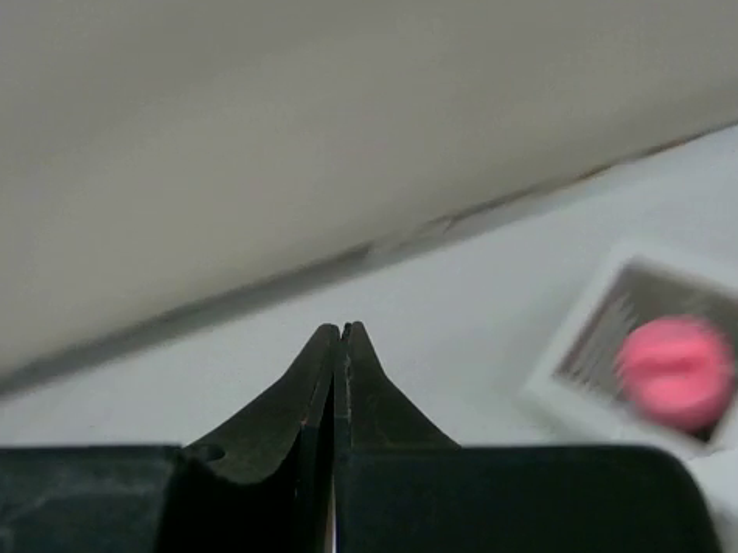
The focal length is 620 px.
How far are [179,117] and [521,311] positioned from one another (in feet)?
1.05

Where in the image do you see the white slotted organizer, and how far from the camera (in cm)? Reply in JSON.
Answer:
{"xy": [595, 330], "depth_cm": 31.0}

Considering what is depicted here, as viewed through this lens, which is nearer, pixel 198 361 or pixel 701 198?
pixel 701 198

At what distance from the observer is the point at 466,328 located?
499mm

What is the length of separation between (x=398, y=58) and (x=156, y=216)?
0.28 m

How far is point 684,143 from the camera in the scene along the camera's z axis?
51.8cm

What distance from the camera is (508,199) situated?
1.870 feet

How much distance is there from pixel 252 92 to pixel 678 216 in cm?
34.7

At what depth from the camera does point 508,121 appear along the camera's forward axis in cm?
51.2

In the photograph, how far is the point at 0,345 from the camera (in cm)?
73.8

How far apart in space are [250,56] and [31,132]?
0.21m

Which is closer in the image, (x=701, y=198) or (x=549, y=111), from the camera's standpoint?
(x=701, y=198)

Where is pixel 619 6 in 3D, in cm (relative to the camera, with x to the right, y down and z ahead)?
(18.2, -19.7, 43.9)

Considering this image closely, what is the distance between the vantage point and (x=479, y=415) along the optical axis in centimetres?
44.9

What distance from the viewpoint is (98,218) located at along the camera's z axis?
587 mm

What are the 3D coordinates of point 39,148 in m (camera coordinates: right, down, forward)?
(-0.286, -0.111, 0.525)

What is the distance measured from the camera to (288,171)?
54.9cm

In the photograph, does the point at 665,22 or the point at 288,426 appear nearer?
the point at 288,426
